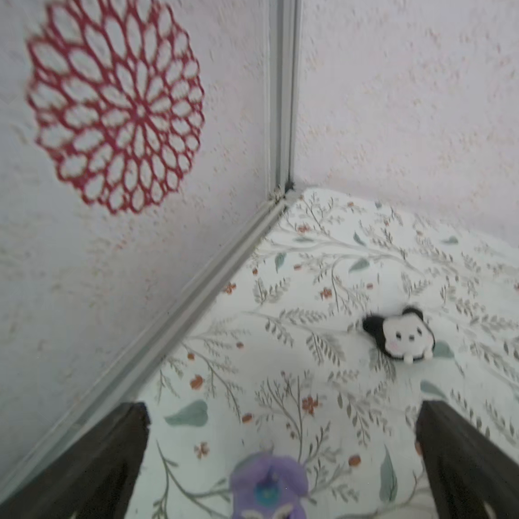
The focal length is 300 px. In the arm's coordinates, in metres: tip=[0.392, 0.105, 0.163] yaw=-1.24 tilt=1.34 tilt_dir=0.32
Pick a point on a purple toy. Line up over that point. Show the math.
Purple toy: at (268, 487)
Where the gripper would land: (281, 504)
Offset right in the image ≈ -0.006 m
Offset up in the image ≈ 0.006 m
Image right, in the arm's axes = (cos(yaw), sin(yaw)) = (cos(-1.24), sin(-1.24)) = (0.325, -0.946)
Image up, in the arm's axes = (-sin(yaw), cos(yaw)) = (0.946, 0.325)
Move = offset right × image right + offset up × image up = -0.006 × (0.325, -0.946) + 0.006 × (0.946, 0.325) = (0.004, 0.008) m
Goal = tip + move = (0.392, 0.105) + (0.004, 0.008) = (0.396, 0.113) m
Length of the move = √(0.004² + 0.008²) = 0.009 m
Lined up before moving (within 0.02 m)? 0.009 < 0.02, so yes
